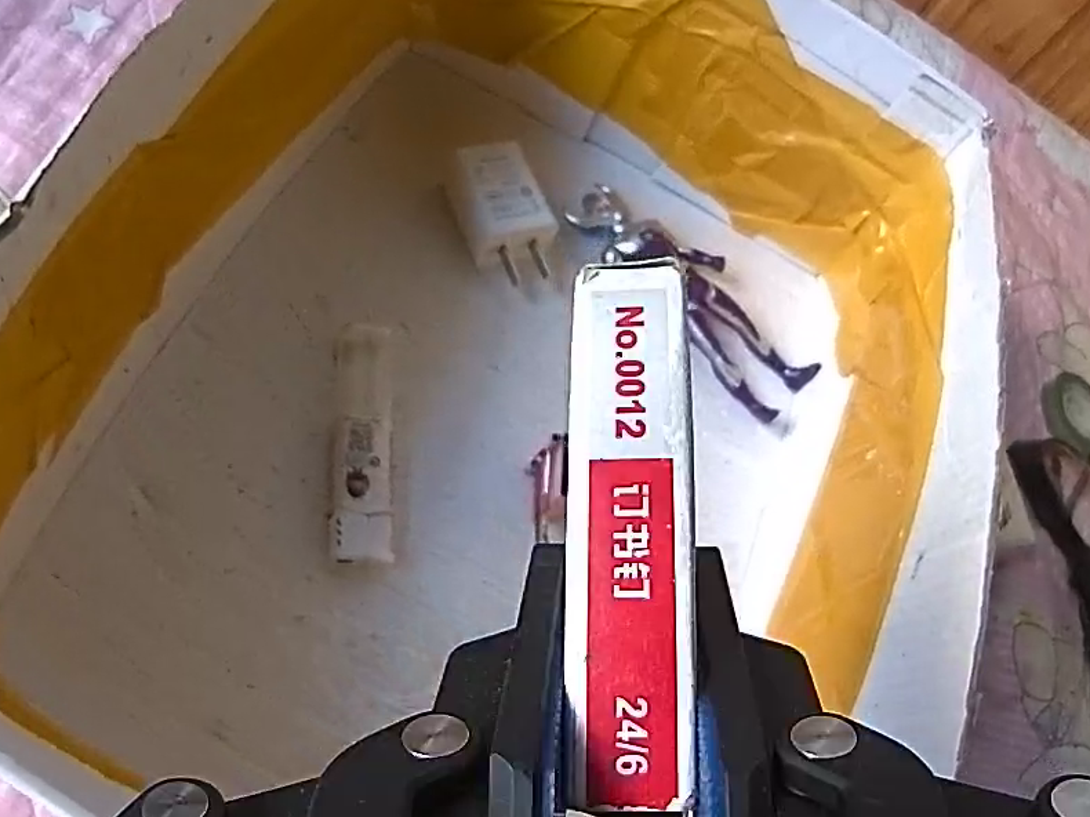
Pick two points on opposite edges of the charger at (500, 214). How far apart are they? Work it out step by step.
Real span: about 3.3 cm
Opposite edges: (461, 231), (544, 197)
Span in pixels = sqrt((544 - 461)^2 + (231 - 197)^2) = 90 px
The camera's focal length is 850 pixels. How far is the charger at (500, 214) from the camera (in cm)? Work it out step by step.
Distance from the camera = focal length * real span / span in pixels = 850 * 3.3 / 90 = 31.2 cm
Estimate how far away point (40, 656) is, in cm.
19.2
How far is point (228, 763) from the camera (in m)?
0.20
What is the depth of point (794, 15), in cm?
28.6
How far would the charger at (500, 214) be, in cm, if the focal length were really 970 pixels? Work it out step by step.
Distance from the camera = focal length * real span / span in pixels = 970 * 3.3 / 90 = 35.6 cm
